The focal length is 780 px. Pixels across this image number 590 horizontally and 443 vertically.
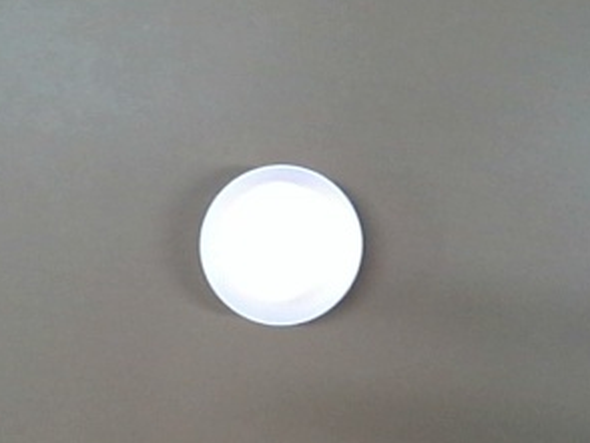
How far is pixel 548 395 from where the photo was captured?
64.1cm

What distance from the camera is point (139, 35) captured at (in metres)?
0.616

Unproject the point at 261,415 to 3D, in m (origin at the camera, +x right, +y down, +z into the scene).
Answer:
(-0.028, 0.162, 0.634)

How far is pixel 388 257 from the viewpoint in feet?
2.074

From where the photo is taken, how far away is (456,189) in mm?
631

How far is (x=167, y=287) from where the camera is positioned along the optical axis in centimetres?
62.6

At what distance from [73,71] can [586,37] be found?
0.396 m

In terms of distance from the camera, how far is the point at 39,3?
61.2 centimetres

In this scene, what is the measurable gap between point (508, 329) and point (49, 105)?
1.342 ft

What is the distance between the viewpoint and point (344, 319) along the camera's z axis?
633mm

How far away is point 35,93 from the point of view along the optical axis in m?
0.614

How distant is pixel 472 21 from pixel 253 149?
0.193 meters

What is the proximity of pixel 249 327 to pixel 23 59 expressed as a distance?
27.6 cm

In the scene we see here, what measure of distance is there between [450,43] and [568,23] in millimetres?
91

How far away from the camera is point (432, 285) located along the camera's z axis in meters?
0.634

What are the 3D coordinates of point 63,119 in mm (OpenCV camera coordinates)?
(-183, -79, 617)

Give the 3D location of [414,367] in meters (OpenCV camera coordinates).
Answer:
(0.098, 0.121, 0.637)

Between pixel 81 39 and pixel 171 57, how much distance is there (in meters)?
0.071
